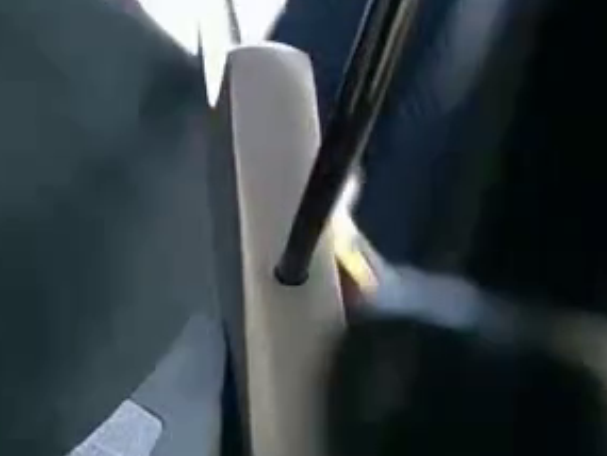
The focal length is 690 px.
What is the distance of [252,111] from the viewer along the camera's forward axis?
93mm

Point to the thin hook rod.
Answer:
[365, 77]

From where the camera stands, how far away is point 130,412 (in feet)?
0.230

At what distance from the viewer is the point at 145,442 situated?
0.064 m

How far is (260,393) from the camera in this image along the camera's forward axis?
0.075m

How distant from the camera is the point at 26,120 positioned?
0.597 feet

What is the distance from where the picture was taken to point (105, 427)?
0.066 metres

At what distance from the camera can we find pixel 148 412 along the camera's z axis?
0.070 meters

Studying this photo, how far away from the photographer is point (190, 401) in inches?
2.88

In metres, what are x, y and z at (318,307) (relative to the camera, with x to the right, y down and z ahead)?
(0.001, 0.009, 0.081)
